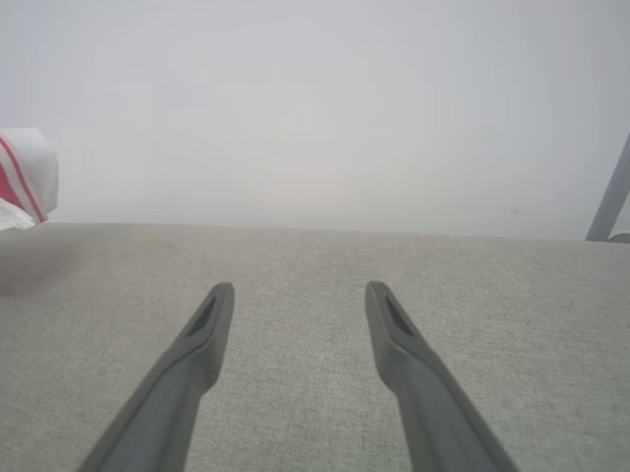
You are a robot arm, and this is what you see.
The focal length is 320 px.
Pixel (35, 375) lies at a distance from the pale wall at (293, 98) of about 41cm.
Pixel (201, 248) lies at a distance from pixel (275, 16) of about 31cm.
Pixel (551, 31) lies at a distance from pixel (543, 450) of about 44cm.
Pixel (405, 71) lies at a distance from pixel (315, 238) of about 25cm.
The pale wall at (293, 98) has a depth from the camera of 45cm.
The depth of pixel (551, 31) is 38cm.
